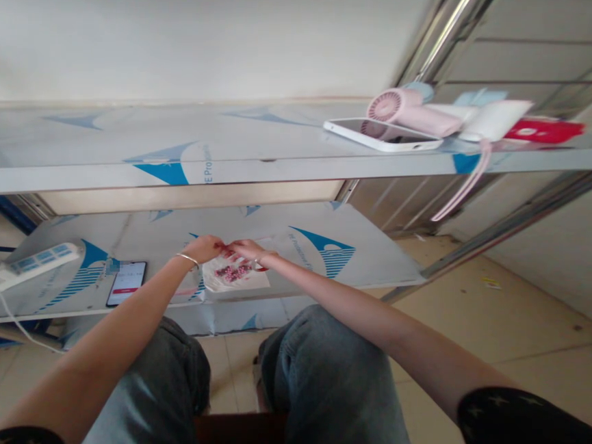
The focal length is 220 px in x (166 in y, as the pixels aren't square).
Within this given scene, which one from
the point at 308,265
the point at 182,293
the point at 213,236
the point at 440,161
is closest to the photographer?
the point at 440,161

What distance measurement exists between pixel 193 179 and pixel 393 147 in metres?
0.23

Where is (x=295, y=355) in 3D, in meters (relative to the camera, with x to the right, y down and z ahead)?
(-0.002, 0.270, 0.338)

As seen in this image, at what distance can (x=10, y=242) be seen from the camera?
56.3 centimetres

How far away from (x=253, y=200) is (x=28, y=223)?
82.8cm

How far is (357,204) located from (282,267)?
1.16m

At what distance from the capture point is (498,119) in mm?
370

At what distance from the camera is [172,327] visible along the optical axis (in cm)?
28.5

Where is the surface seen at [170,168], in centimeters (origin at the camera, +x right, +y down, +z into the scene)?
(-12.3, -7.2, 19.5)

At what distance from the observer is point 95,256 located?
1.640ft

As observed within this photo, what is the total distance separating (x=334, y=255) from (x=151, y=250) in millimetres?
555

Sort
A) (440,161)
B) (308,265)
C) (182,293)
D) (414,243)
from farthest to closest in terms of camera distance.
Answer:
(414,243), (308,265), (182,293), (440,161)

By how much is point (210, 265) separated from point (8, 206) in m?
0.72

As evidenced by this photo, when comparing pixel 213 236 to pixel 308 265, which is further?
pixel 308 265

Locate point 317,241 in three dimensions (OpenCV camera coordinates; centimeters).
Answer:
(6.4, 8.7, 76.2)

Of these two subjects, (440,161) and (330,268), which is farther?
(330,268)

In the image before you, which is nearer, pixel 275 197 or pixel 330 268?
pixel 330 268

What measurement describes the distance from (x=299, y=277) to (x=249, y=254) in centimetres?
11.1

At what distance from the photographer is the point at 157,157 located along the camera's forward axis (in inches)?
7.80

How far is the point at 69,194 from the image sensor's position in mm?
584

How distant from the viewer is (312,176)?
0.27m

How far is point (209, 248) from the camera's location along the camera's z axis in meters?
0.39

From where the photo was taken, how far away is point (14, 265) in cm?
38.1
